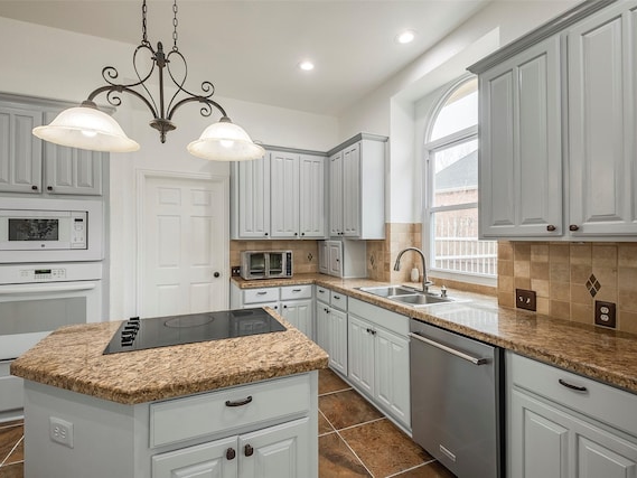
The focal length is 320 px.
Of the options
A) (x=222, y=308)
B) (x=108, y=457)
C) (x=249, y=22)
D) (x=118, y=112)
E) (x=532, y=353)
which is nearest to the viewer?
(x=108, y=457)

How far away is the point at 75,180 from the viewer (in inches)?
102

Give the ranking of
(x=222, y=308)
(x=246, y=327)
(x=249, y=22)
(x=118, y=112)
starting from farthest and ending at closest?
(x=222, y=308) → (x=118, y=112) → (x=249, y=22) → (x=246, y=327)

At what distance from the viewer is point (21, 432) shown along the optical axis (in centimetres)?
232

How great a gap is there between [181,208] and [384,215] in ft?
7.29

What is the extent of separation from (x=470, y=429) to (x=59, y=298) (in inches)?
120

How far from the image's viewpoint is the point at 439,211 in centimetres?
312

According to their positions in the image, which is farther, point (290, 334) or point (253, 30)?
point (253, 30)

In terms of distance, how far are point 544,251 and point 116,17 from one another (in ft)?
11.1

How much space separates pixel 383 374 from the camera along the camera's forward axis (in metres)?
2.42

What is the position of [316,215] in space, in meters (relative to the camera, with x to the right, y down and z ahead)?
(-0.03, -0.28, 3.80)

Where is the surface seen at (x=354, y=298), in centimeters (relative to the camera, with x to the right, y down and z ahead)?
(31, 51, 278)

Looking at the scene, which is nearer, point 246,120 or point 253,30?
point 253,30

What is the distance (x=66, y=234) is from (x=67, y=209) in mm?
199

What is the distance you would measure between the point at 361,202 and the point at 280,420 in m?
2.32

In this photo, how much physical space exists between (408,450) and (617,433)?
4.10 feet

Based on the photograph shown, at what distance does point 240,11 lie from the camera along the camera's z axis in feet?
7.52

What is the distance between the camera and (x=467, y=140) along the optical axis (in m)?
2.84

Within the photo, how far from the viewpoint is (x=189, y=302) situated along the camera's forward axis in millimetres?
3592

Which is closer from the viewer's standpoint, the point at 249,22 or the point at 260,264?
the point at 249,22

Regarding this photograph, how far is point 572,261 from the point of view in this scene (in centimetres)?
182

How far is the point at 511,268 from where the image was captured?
214cm

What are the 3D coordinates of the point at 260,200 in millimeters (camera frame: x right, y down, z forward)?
(-645, -421, 3547)
